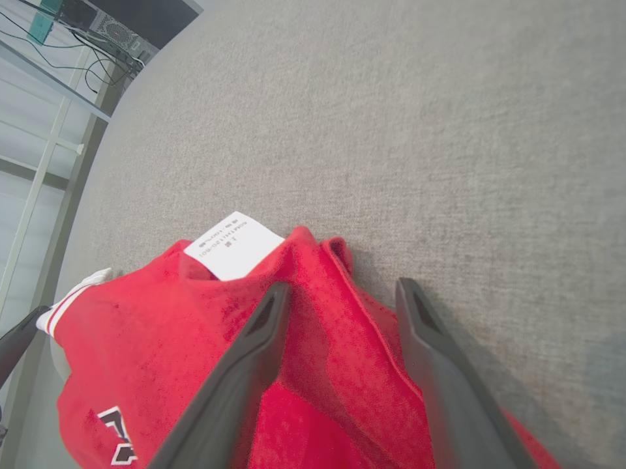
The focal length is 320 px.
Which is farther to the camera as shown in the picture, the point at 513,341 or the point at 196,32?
the point at 196,32

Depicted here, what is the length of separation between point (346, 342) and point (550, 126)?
88 millimetres

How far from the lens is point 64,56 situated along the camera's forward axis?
7.071 feet

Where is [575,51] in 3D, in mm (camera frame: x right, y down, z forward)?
(74, -52, 87)

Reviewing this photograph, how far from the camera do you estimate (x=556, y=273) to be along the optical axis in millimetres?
76

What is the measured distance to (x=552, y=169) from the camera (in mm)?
83

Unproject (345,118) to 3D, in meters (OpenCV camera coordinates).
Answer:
(0.014, -0.050, 0.143)

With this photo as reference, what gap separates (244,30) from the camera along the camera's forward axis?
0.815 ft

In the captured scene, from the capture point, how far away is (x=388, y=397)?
0.091 metres

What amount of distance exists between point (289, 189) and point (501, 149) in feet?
0.297

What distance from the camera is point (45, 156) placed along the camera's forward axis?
210.3 cm

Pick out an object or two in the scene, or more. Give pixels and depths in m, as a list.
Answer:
- computer case (111, 29): 1.282 m
- label (234, 244): 0.157 m

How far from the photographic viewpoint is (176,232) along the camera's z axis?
0.222m

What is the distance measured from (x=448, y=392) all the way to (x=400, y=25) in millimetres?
142

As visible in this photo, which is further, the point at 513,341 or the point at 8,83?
the point at 8,83

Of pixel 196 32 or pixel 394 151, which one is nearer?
pixel 394 151

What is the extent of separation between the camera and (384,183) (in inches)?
4.68

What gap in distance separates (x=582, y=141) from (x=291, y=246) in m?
0.095
